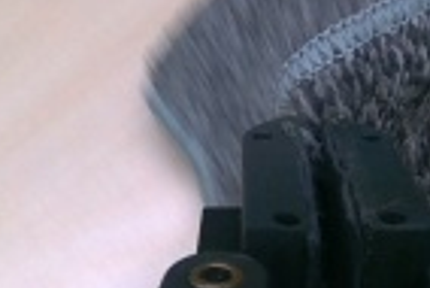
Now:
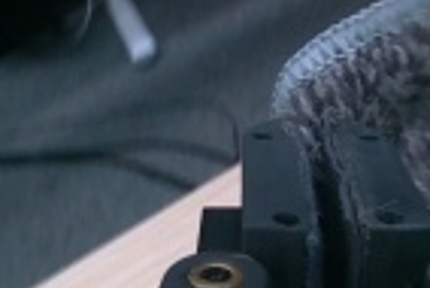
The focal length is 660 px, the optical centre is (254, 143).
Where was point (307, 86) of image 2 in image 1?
moved
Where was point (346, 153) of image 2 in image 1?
on the gripper
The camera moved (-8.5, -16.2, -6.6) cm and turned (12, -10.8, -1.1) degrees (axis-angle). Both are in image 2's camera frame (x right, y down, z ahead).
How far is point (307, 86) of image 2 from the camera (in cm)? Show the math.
Match in image 1: it moved, so can't triangulate
Estimated depth: about 12.1 cm
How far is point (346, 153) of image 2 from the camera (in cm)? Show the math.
Match in image 1: it moves with the camera, so can't triangulate
Estimated depth: about 9.7 cm
